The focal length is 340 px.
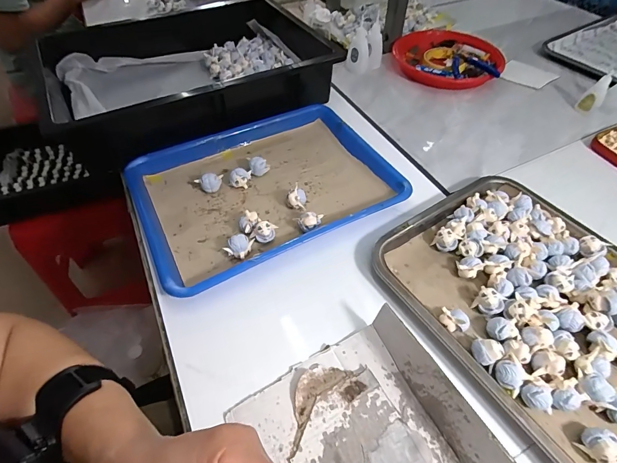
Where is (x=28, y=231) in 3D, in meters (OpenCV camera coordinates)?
(-0.789, -0.001, 0.960)

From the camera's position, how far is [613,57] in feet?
2.302

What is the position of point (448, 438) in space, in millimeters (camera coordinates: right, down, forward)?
(117, 173, 284)

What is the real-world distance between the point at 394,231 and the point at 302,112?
0.933 ft

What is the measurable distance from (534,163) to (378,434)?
0.454m

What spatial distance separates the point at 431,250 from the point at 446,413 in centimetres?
18.4

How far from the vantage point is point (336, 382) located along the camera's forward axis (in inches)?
12.42

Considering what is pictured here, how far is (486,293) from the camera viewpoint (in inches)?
13.67

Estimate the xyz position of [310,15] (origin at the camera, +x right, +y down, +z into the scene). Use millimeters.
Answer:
(4, -493, 777)

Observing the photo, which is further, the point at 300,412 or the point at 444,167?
the point at 444,167

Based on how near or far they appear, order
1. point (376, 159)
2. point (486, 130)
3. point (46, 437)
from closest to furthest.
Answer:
point (46, 437)
point (376, 159)
point (486, 130)

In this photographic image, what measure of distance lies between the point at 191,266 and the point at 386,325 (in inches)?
9.09

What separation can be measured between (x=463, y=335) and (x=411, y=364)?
78 mm

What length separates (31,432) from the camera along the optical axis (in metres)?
0.239

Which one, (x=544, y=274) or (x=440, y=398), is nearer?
(x=440, y=398)

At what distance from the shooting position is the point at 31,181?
108.5 cm

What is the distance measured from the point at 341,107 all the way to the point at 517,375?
48.6 centimetres

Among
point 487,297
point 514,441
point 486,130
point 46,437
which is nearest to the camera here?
point 46,437

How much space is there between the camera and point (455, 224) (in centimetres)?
40.5

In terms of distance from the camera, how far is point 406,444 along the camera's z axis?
0.285 m

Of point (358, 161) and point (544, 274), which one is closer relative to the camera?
point (544, 274)

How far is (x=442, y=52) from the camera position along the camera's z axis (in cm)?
70.2

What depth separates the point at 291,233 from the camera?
17.06 inches
